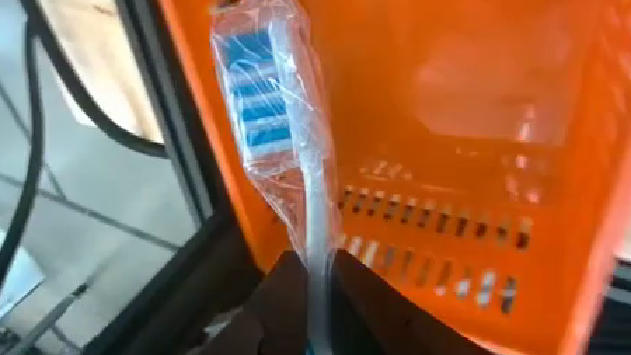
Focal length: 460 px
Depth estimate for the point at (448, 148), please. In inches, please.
7.0 in.
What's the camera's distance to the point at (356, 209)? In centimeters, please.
19.1 cm.
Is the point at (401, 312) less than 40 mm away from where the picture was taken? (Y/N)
N.
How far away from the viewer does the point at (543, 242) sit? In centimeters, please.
15.8 cm.
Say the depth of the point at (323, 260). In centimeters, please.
9.7 cm.
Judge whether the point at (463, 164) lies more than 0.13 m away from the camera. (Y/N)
Y.
